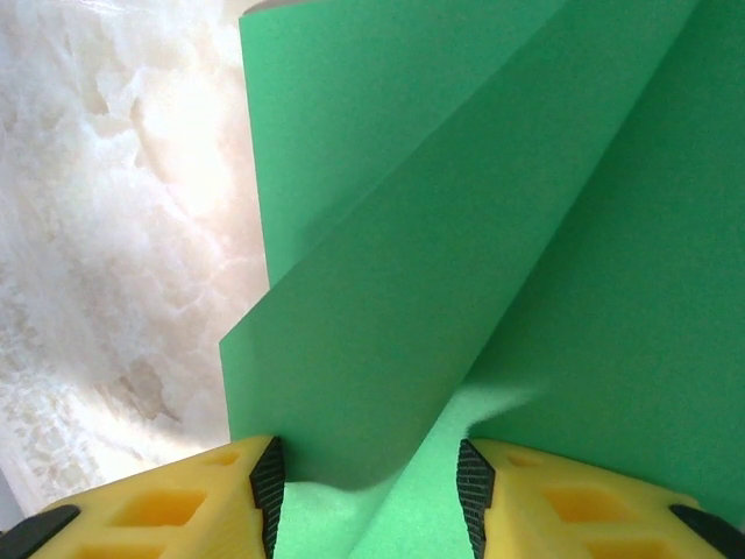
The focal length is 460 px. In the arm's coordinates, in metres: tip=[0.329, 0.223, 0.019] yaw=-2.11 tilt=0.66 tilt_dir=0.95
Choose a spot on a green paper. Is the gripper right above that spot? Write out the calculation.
Green paper: at (345, 366)
Going straight down, the gripper lands at: (375, 457)
Error right in the image ≈ -0.004 m
Error up in the image ≈ 0.022 m
Image right, in the arm's axes = (cos(yaw), sin(yaw)) = (cos(-2.11), sin(-2.11)) = (-0.513, -0.858)
Image up, in the arm's axes = (-sin(yaw), cos(yaw)) = (0.858, -0.513)
Move = error right * image right + error up * image up = -0.004 * (-0.513, -0.858) + 0.022 * (0.858, -0.513) = (0.021, -0.008) m
Target = tip + move = (0.329, 0.223) + (0.021, -0.008) = (0.350, 0.215) m
Length of the move = sqrt(0.021^2 + (-0.008)^2) = 0.022 m
Lined up (within 0.02 m)? 0.022 >= 0.02, so no
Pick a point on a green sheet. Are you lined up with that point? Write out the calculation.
Green sheet: at (433, 134)
Going straight down, the gripper lands at: (375, 457)
Error right in the image ≈ 0.009 m
Error up in the image ≈ 0.063 m
Image right, in the arm's axes = (cos(yaw), sin(yaw)) = (cos(-2.11), sin(-2.11)) = (-0.513, -0.858)
Image up, in the arm's axes = (-sin(yaw), cos(yaw)) = (0.858, -0.513)
Move = error right * image right + error up * image up = 0.009 * (-0.513, -0.858) + 0.063 * (0.858, -0.513) = (0.049, -0.040) m
Target = tip + move = (0.329, 0.223) + (0.049, -0.040) = (0.378, 0.183) m
Length of the move = sqrt(0.049^2 + (-0.040)^2) = 0.063 m
Lined up (within 0.02 m)? 0.063 >= 0.02, so no
